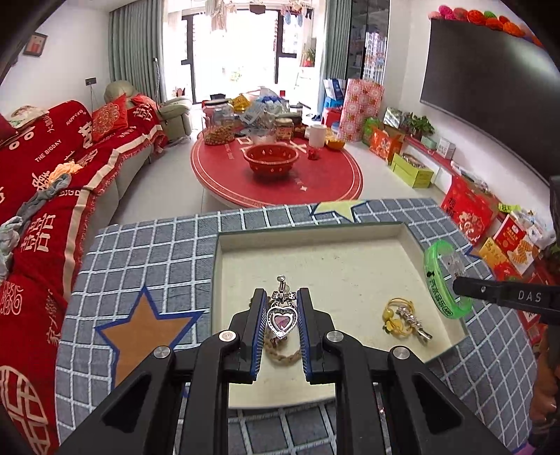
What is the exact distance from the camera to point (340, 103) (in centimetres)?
245.8

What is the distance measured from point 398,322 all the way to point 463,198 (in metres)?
1.534

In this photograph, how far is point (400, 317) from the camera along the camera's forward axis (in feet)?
0.749

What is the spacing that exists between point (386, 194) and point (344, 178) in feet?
3.216

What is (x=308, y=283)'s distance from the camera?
0.266 meters

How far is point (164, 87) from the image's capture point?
211.2cm

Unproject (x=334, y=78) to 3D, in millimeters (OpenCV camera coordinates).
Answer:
(761, -2386, 2474)

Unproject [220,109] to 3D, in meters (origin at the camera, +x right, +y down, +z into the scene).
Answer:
(-0.291, -0.608, 0.850)

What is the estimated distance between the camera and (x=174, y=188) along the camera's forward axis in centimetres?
144.3

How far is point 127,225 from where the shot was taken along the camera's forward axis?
1.089 feet

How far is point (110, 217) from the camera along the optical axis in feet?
3.165

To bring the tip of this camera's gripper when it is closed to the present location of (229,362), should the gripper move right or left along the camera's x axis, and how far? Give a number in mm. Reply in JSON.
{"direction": "left", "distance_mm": 18}

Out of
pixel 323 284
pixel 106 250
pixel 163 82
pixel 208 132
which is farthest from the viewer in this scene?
pixel 163 82

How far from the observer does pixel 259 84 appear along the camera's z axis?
360.2 cm

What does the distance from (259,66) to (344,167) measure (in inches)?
162.94

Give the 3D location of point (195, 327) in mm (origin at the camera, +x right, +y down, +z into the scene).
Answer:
(-100, 101, 218)

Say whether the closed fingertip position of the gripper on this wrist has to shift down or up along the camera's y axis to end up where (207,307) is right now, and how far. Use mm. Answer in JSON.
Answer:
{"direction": "down", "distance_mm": 46}

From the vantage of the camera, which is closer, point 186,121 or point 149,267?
point 149,267

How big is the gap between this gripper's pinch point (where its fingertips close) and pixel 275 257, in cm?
16.4

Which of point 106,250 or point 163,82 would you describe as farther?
point 163,82

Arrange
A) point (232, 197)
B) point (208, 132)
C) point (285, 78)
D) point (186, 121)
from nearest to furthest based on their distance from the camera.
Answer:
point (232, 197) → point (208, 132) → point (186, 121) → point (285, 78)

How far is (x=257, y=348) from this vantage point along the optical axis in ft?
0.239

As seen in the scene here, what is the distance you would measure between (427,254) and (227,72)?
15.467ft

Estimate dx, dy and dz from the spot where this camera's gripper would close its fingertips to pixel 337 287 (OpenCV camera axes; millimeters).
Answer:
(70, 25, 133)

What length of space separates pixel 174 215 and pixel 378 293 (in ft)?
4.152

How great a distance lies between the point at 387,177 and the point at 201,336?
1.933m

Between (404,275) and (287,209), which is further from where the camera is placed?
(287,209)
